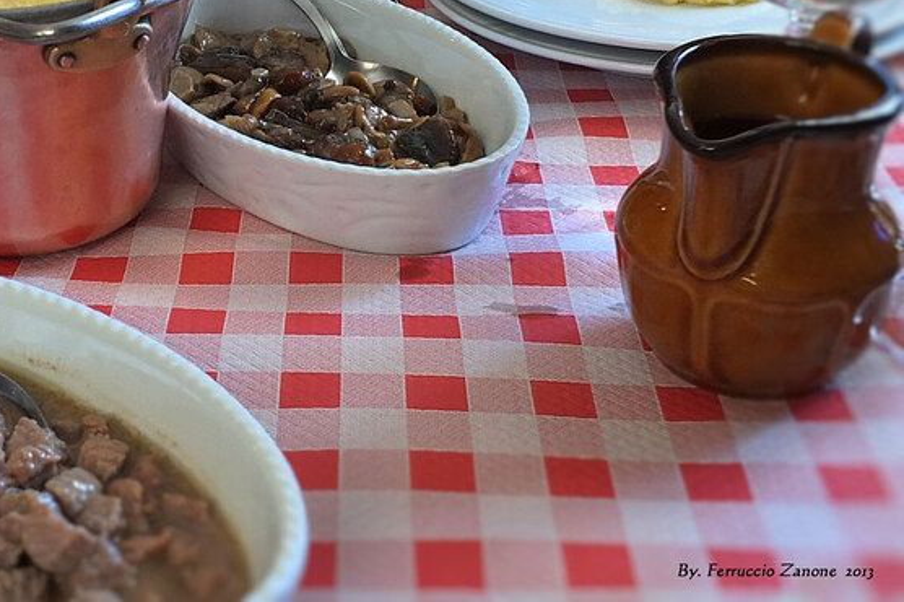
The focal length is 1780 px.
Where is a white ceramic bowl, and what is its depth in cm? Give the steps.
Location: (355, 186)
Endpoints: (169, 98), (508, 170)
Apparent size = √((508 - 169)² + (170 - 98)²) = 347 px
Actual size ≈ 16.3 cm
Distance from the camera = focal length · actual size / apparent size = 1780 · 16.3 / 347 = 83.6 cm
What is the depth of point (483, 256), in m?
0.825
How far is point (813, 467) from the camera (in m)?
0.677
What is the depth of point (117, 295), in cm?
79.9
